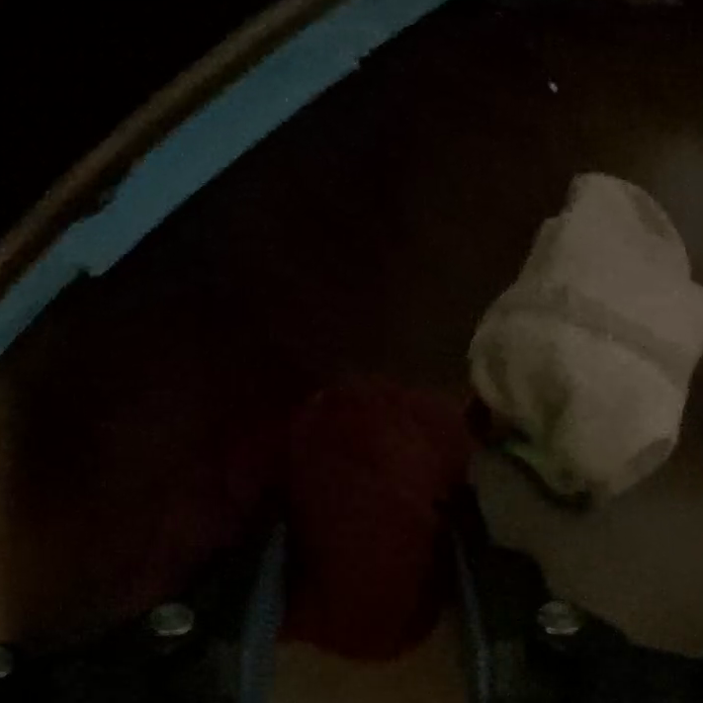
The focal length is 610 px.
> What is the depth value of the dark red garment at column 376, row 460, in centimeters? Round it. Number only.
11
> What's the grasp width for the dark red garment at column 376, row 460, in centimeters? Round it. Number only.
3
